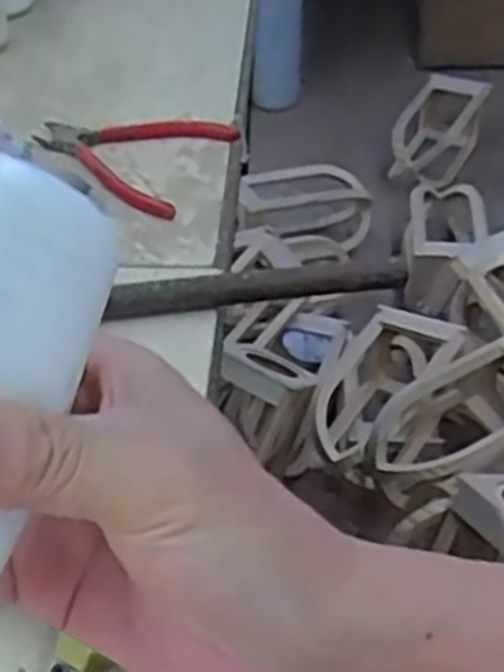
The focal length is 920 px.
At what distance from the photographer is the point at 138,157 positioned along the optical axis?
0.711m

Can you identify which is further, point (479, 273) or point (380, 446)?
point (479, 273)

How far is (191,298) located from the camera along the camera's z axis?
57.4cm

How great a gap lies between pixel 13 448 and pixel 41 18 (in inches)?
31.20

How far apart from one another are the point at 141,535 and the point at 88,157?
1.793 ft

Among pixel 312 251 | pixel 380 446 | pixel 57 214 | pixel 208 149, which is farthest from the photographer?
pixel 312 251

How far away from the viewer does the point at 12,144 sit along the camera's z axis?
65.6 cm

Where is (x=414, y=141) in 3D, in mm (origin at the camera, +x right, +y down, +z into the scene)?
(321, -385, 1993)

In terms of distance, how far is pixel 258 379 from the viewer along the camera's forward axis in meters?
1.180

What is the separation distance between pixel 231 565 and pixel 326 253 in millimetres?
1359

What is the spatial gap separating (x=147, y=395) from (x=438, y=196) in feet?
5.169

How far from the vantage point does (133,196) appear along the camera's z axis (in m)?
0.668

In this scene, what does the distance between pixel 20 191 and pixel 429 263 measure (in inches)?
55.27

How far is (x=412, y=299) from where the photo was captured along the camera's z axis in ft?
5.228

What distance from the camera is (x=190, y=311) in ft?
1.898

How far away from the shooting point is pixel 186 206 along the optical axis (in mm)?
663

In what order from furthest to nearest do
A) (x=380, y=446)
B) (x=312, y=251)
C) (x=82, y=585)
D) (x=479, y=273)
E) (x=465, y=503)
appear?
(x=312, y=251) > (x=479, y=273) > (x=380, y=446) > (x=465, y=503) > (x=82, y=585)

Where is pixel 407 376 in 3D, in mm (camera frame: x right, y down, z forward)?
(231, 64, 1429)

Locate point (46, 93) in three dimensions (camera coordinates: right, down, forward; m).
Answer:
(-0.175, -0.203, 0.800)

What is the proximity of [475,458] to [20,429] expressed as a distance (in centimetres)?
95.3

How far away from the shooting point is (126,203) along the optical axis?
663 mm

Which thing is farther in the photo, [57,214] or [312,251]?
[312,251]

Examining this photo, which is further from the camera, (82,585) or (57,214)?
(82,585)
